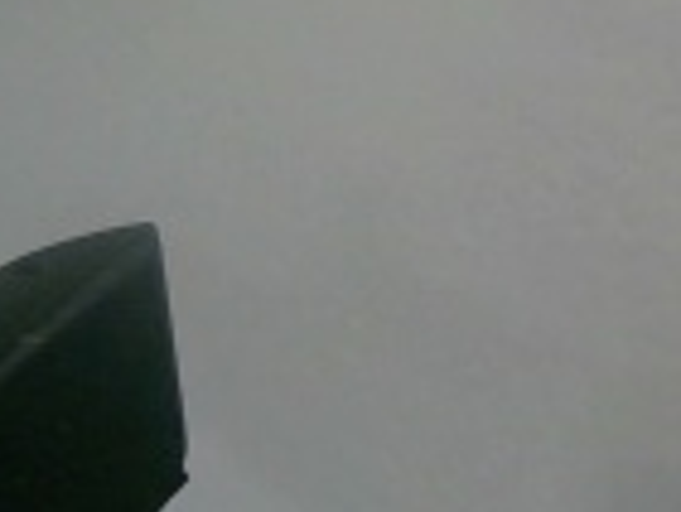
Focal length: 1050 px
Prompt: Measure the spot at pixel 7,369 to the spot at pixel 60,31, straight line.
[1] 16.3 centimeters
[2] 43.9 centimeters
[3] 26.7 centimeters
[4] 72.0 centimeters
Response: [1] 16.3 centimeters

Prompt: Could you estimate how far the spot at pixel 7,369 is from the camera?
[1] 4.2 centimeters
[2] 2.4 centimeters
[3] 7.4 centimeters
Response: [3] 7.4 centimeters

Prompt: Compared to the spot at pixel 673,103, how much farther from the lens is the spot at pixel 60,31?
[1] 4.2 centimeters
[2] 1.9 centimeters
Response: [1] 4.2 centimeters

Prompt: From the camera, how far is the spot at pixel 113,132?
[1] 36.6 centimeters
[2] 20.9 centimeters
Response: [2] 20.9 centimeters

